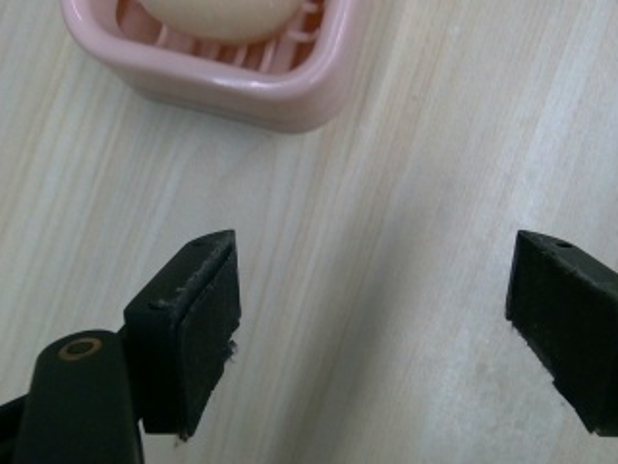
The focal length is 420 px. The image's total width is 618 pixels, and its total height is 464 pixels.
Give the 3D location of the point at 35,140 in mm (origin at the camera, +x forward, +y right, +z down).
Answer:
(161, -100, -34)

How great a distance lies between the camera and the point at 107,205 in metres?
0.158

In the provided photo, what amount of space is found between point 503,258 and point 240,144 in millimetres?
102

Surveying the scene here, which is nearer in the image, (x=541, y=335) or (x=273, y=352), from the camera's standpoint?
(x=541, y=335)

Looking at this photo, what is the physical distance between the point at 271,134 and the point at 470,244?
8.1 cm

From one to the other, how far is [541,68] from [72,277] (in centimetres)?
18.5

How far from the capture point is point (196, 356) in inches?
2.88

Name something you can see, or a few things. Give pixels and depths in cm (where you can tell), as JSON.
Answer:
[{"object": "dish", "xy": [219, 74], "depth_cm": 12.1}, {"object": "soap", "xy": [219, 10]}]

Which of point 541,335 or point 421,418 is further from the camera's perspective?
point 421,418

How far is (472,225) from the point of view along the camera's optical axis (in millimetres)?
145

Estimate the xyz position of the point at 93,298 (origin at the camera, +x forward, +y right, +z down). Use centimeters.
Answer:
(15.9, -7.9, 2.4)

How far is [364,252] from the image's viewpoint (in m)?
0.148

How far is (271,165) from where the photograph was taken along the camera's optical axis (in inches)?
5.98

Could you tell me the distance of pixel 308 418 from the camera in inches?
5.93

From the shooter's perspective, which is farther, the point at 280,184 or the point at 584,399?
the point at 280,184

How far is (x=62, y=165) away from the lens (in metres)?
0.160

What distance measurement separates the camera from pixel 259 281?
15.2 centimetres

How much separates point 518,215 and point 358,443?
0.326 ft
